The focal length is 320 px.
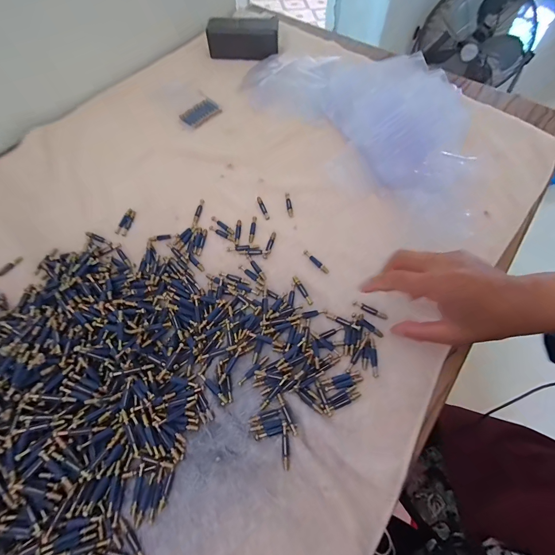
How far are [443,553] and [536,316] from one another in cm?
29.1

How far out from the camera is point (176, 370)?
1.075 ft

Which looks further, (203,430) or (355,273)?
(355,273)

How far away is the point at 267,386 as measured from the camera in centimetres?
32.1

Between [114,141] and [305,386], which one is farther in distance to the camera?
[114,141]

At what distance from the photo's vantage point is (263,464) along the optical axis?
290 millimetres

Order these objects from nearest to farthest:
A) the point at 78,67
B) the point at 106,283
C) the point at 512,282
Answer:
the point at 512,282, the point at 106,283, the point at 78,67

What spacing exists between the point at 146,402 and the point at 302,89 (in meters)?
0.521

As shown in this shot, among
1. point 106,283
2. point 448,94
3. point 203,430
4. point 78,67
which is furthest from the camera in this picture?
point 78,67

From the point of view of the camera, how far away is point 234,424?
30.4cm

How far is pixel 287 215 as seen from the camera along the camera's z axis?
17.00 inches

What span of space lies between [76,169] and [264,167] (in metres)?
0.275

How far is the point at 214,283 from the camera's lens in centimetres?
38.1

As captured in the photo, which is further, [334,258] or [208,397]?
[334,258]

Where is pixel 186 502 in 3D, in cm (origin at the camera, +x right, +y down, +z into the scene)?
(-7.9, 19.4, 27.9)

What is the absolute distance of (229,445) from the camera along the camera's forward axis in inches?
11.66

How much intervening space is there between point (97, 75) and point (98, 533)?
698mm

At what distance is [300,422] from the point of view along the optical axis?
0.998ft

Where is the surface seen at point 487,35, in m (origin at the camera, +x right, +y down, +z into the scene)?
(1.011, -1.169, 1.554)

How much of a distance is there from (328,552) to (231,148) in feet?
1.622

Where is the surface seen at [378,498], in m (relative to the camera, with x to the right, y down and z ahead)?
(0.086, 0.188, 0.271)

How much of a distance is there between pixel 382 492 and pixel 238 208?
1.152 feet

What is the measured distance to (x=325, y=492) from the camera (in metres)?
0.272
